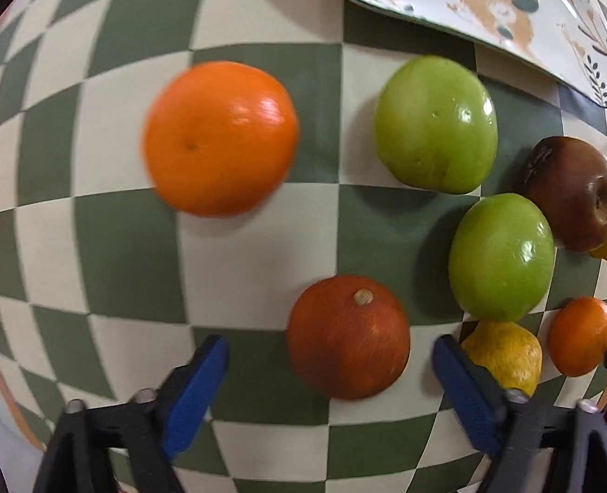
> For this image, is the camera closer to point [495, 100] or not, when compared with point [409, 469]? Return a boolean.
True
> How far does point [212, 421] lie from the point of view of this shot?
Roughly 14.7 centimeters.
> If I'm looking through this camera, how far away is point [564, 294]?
Roughly 13.4 centimeters.
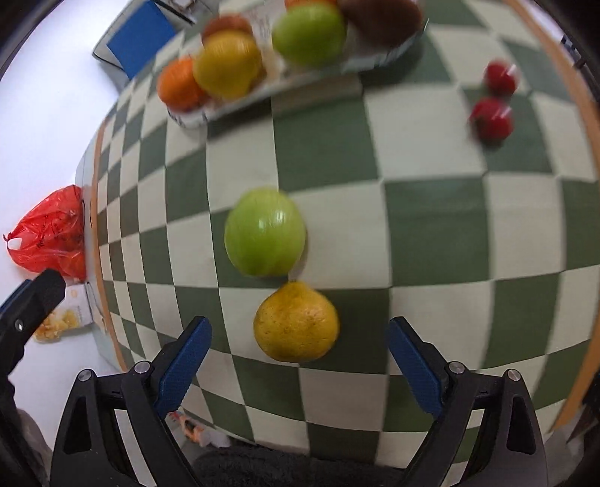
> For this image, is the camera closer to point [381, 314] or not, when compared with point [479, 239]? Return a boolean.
False
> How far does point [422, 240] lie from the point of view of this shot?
Roughly 15.3 centimeters.
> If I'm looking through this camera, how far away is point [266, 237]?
Roughly 15.3 centimeters.
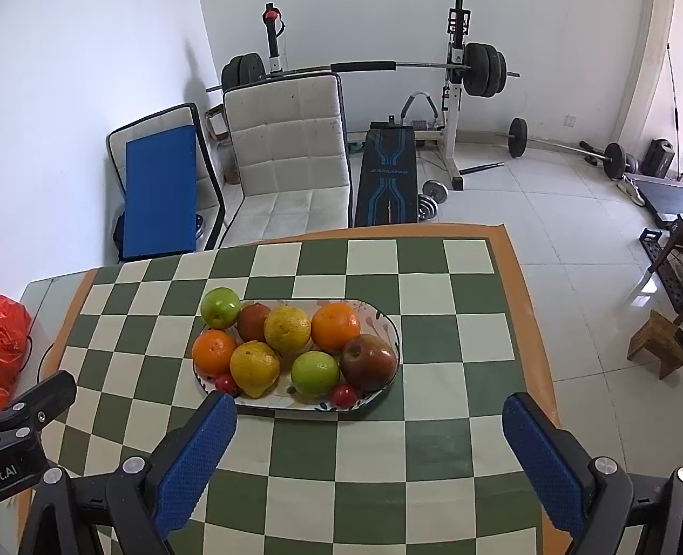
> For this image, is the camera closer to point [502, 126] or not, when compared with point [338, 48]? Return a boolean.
False
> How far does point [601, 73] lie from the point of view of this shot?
Roughly 152.0 centimeters.
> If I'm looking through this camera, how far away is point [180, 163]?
Roughly 98.3 centimeters.
